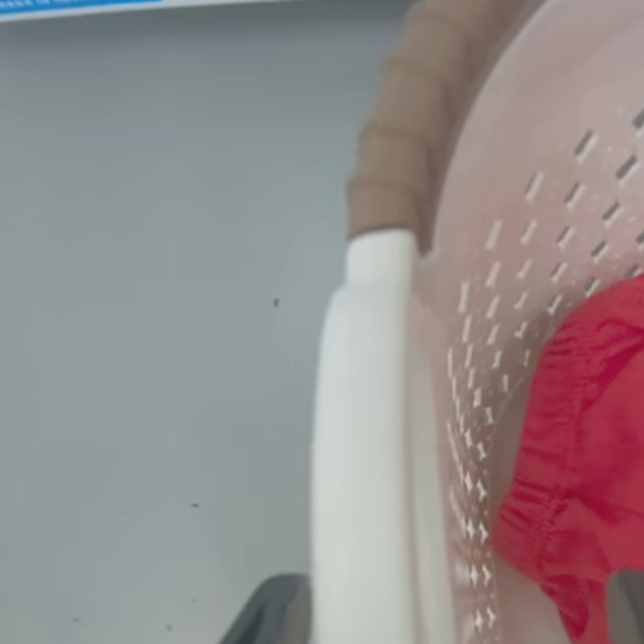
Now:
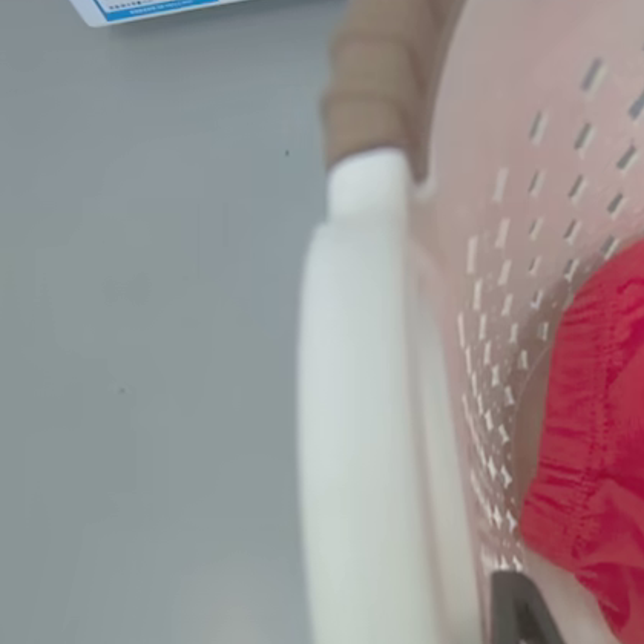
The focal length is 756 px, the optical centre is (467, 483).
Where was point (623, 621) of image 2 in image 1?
[580, 629]
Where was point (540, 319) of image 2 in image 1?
[522, 347]
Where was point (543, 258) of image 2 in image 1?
[527, 300]
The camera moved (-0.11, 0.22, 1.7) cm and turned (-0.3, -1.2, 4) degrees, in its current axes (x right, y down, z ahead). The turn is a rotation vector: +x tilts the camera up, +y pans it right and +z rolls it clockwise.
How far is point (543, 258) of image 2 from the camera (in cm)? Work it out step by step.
Same point in image 1: (527, 300)
Lens distortion: small
Without the rotation = (527, 300) rotated by (0.3, 1.2, -4) degrees = (530, 291)
Disparity in y = 291 - 258 = 33 px
Pixels from centre = 291 - 483 = -192 px
Depth = (focal length * move down - pixels from centre * move ahead) / disparity = (756 * 0.22 - (-192) * 1.7) / 33 = (166.32 - (-326.4)) / 33 = 492.72 / 33 = 14.9 cm
